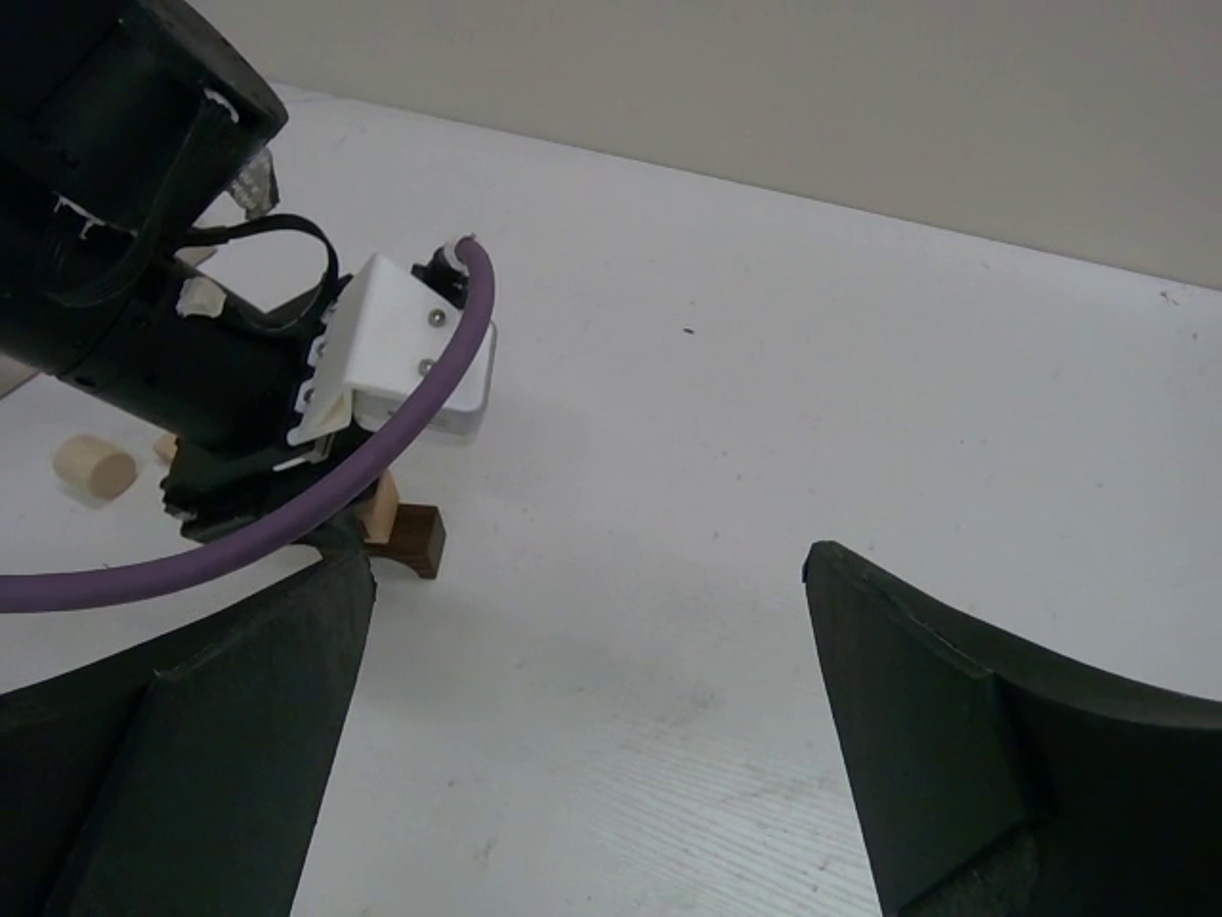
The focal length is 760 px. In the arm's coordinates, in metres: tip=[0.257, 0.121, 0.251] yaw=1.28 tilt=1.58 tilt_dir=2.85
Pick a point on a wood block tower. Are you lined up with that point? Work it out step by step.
Wood block tower: pixel (409, 539)
Spot straight below the gripper: (604, 854)
Gap right in the image ≈ -0.100 m
Gap up in the image ≈ 0.140 m
Image right, in the arm's axes = (cos(yaw), sin(yaw)) = (cos(1.28), sin(1.28)) = (0.287, 0.958)
Image up, in the arm's axes = (-sin(yaw), cos(yaw)) = (-0.958, 0.287)
Move = gap right × image right + gap up × image up = -0.100 × (0.287, 0.958) + 0.140 × (-0.958, 0.287) = (-0.163, -0.056) m
Target = tip + move = (0.257, 0.121) + (-0.163, -0.056) = (0.094, 0.065) m
Distance to move = √((-0.163)² + (-0.056)²) = 0.172 m
Lined up (within 0.02 m)? 0.172 ≥ 0.02, so no
